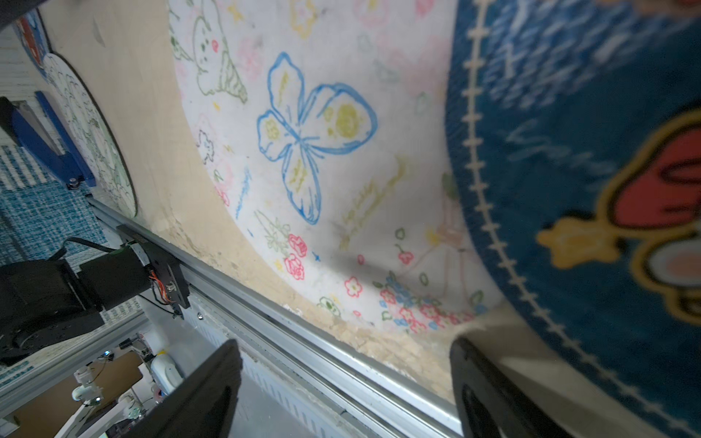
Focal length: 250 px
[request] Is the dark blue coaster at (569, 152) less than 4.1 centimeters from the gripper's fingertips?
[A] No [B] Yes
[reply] A
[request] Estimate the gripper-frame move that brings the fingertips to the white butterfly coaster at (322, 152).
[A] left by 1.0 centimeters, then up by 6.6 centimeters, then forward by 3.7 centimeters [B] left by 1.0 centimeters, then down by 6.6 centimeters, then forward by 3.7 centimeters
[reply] A
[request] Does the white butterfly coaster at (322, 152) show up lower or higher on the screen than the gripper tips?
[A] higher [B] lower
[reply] A
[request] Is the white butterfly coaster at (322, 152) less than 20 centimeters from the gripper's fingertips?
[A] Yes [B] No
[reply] A
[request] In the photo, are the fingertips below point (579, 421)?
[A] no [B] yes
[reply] A
